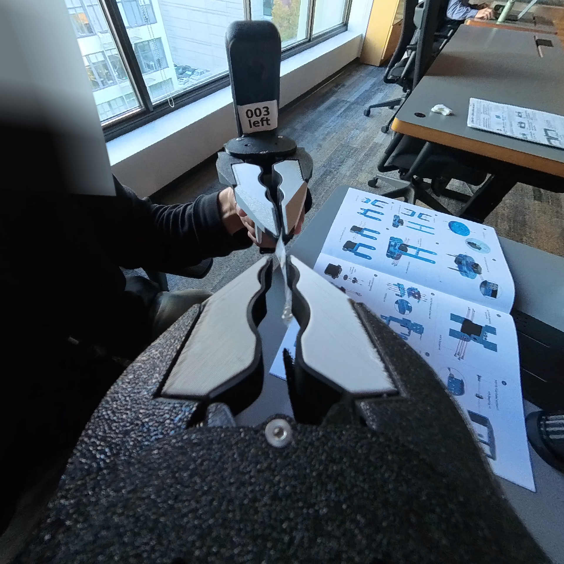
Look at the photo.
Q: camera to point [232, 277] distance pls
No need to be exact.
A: 50 inches.
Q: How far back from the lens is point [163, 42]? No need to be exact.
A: 61 inches.
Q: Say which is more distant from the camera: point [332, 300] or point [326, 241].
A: Point [326, 241].
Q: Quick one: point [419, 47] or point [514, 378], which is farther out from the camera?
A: Point [419, 47].
